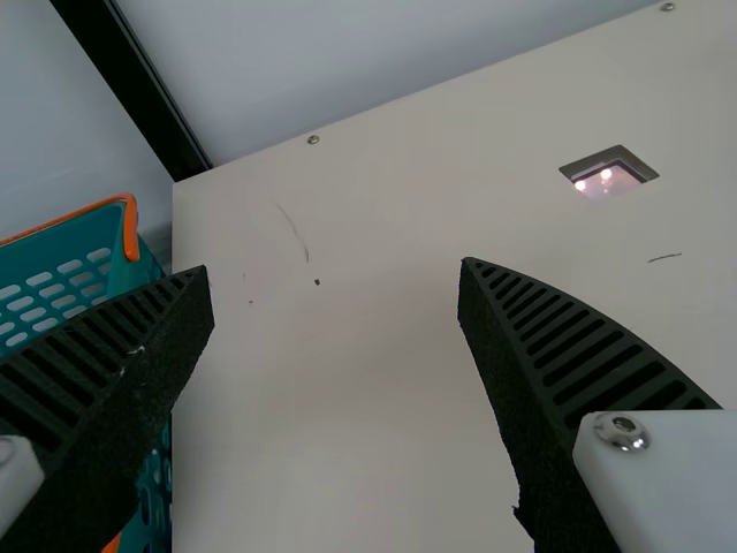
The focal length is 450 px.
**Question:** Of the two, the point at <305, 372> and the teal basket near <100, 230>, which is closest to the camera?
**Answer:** The point at <305, 372>.

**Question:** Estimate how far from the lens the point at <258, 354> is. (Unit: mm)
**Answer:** 343 mm.

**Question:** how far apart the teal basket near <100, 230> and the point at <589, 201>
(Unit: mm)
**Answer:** 451 mm.

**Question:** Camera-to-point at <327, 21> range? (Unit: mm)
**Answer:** 482 mm.

